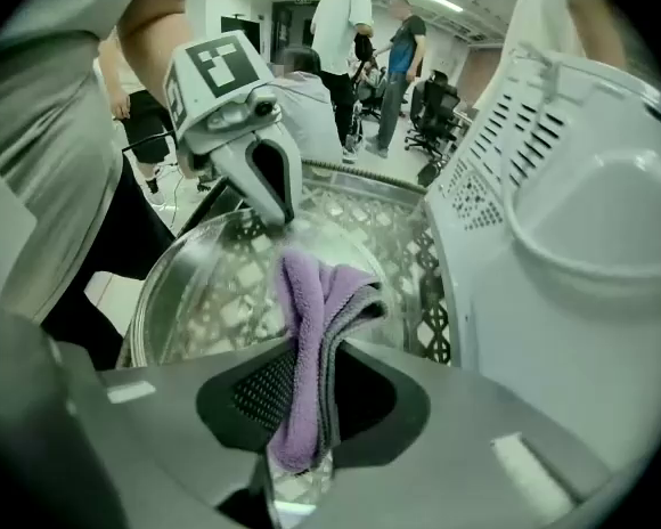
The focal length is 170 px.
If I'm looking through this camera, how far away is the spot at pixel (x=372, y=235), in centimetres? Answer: Approximately 23.4 cm.
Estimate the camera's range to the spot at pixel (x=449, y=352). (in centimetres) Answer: Approximately 17.0 cm.
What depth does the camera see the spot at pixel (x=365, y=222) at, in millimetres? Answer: Approximately 244 mm.
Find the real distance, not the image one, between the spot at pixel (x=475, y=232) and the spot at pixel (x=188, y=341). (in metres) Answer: Approximately 0.294 m.
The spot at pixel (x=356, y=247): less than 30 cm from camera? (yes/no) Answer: Yes.
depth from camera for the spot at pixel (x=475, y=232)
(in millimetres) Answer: Approximately 136 mm.
